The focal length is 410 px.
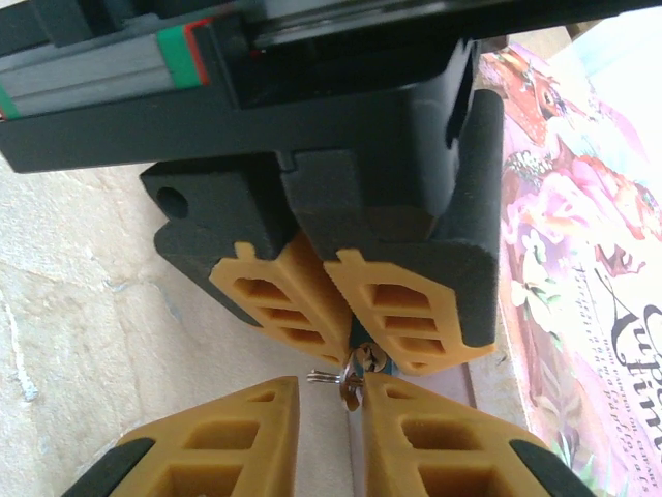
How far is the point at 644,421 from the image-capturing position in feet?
0.452

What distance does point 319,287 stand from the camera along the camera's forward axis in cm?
8.0

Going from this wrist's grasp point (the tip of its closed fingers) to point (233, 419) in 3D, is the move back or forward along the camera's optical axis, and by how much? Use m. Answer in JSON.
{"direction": "back", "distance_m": 0.021}

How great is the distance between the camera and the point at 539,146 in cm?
16.5

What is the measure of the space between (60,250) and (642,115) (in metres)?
0.706

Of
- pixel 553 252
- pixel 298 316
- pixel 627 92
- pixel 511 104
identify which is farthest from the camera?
pixel 627 92

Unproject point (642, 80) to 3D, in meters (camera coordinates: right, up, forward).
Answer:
(0.437, 0.230, 0.562)

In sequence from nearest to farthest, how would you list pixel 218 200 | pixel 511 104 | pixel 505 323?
pixel 218 200 → pixel 505 323 → pixel 511 104

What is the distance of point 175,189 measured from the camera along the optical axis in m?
0.065

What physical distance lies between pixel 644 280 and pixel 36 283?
0.783ft

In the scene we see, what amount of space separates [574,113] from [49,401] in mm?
244

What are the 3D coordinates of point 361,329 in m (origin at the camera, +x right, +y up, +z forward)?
(0.008, -0.020, 0.097)

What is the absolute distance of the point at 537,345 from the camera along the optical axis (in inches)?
4.70

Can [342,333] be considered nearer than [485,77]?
Yes

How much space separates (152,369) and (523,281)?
0.412ft

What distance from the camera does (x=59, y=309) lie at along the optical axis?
0.424 ft

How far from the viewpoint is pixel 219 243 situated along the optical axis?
0.068m

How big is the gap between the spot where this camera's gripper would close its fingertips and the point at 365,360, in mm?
11

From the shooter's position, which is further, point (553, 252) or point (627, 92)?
point (627, 92)

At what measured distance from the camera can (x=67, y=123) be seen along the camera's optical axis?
55mm

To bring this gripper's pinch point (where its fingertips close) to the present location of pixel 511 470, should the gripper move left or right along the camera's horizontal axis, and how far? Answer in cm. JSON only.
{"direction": "right", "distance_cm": 2.5}

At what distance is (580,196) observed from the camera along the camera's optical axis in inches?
6.73

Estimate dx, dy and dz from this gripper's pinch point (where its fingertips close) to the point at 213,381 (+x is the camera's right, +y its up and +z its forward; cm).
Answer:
(-4.2, -1.5, 5.3)

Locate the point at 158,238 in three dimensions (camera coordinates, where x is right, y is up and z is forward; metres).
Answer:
(-0.030, 0.001, 0.073)

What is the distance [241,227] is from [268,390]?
0.037m

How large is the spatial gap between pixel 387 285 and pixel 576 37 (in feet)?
2.416

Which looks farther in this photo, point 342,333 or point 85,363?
point 85,363
